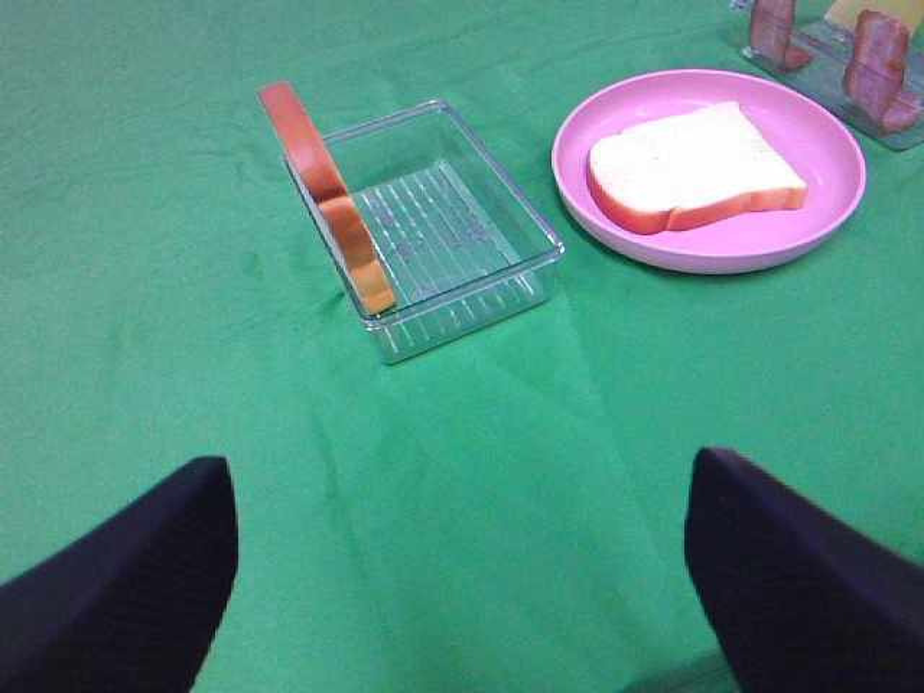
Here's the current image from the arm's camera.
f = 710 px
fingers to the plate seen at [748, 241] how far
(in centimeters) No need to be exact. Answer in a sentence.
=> The fingertips are 42 cm from the plate.
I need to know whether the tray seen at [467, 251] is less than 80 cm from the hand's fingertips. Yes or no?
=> Yes.
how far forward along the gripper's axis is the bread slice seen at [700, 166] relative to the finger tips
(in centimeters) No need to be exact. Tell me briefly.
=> Looks like 41 cm.
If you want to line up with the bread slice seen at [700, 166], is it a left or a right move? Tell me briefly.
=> Going by the photo, right.
